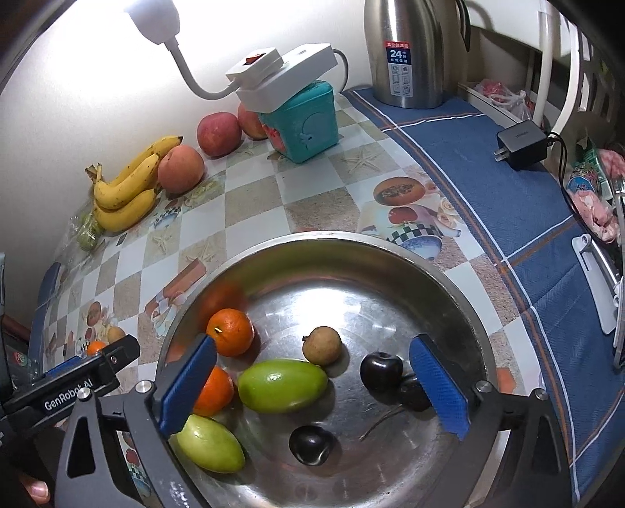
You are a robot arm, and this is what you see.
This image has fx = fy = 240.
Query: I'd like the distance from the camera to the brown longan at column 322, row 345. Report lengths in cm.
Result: 14.2 cm.
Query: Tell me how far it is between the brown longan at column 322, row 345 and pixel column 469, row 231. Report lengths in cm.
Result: 15.8 cm.
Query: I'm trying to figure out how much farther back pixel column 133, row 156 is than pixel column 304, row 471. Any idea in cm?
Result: 21.3 cm.
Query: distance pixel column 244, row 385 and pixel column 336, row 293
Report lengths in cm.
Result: 9.3 cm.
